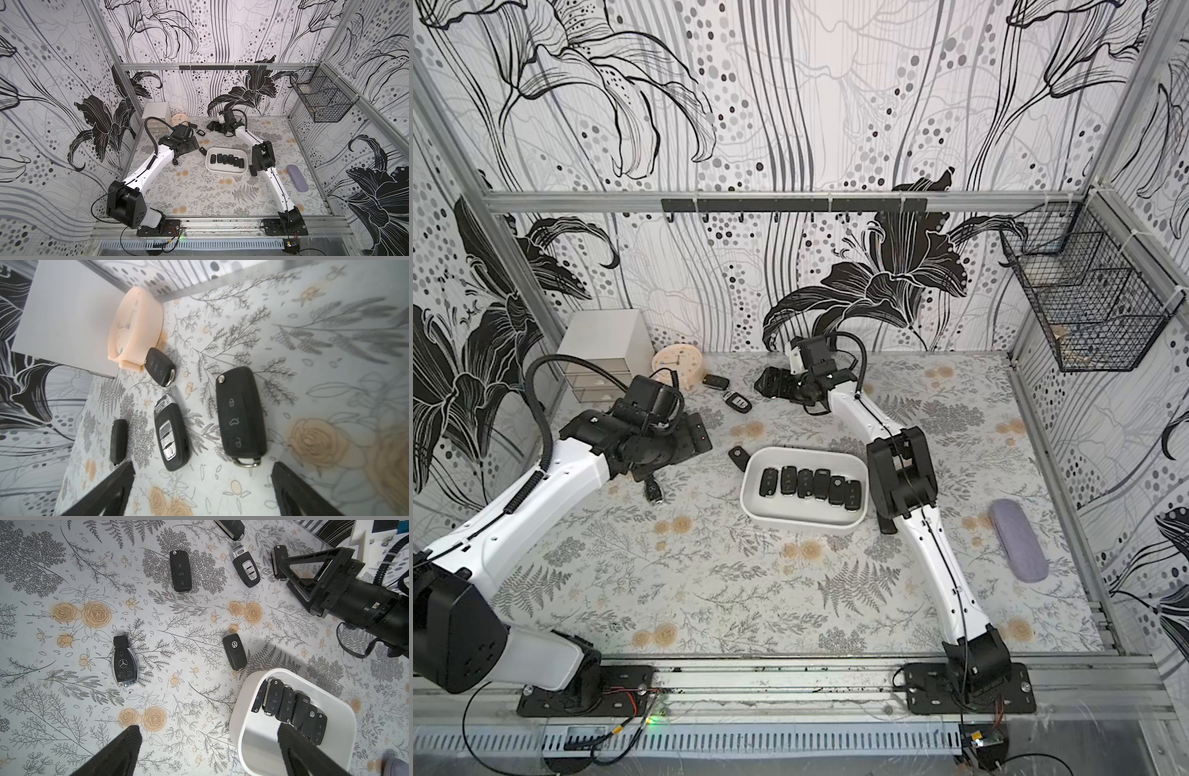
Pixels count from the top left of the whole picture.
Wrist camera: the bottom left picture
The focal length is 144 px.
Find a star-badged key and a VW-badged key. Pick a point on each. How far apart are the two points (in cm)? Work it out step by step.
Star-badged key: pixel (123, 662), depth ≈ 22.0 cm
VW-badged key: pixel (234, 651), depth ≈ 27.0 cm
Gap in the image plane ≈ 18.0 cm
Depth gap = 27.0 - 22.0 = 5.0 cm
Total distance = sqrt(gap in the image plane^2 + depth gap^2) = sqrt(18.0^2 + 5.0^2) = 18.7 cm
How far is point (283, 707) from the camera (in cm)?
29.2
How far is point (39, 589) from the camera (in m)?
0.21
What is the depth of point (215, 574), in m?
0.28
